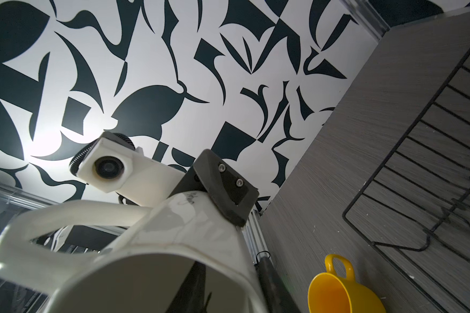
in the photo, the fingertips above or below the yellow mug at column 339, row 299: Above.
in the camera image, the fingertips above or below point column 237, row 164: Below.
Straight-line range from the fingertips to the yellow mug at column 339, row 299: 338 mm.
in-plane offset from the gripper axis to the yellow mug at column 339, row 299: Right by 184 mm, down by 256 mm.
